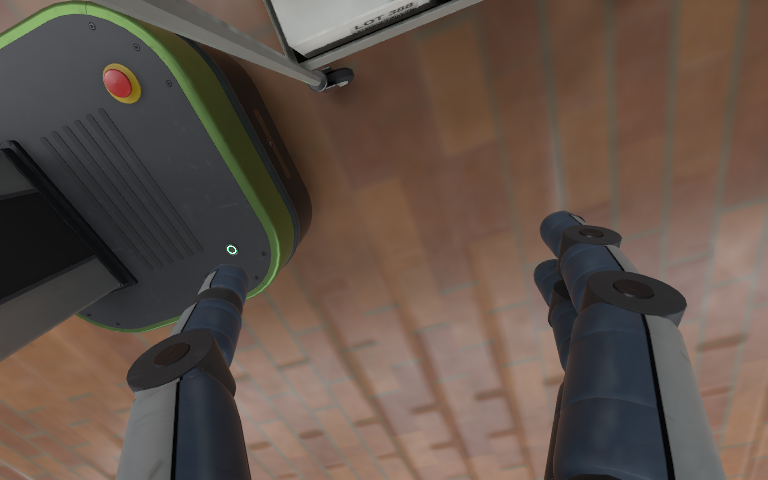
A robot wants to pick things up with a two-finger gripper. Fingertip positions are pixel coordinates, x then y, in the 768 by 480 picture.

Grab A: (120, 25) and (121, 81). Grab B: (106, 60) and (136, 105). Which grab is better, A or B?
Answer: B

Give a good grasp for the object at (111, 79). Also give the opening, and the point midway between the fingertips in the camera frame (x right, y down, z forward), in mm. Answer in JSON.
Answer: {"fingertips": [[115, 59], [127, 106]], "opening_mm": 57, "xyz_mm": [-356, -212, 374]}

